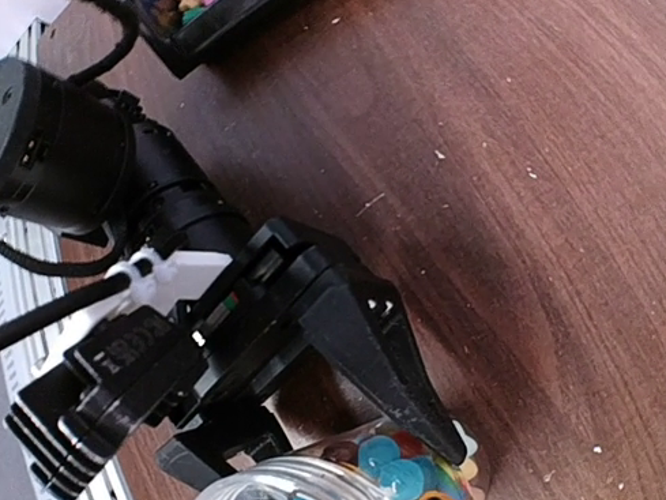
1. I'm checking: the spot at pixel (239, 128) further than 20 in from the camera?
no
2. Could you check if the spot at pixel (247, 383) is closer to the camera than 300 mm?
yes
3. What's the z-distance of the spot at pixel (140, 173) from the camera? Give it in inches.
~7.4 in
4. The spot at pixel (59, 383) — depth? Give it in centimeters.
~8.5 cm
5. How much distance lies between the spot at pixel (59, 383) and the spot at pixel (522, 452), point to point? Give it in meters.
~0.183 m
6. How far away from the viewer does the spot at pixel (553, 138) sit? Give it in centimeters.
~20.3 cm
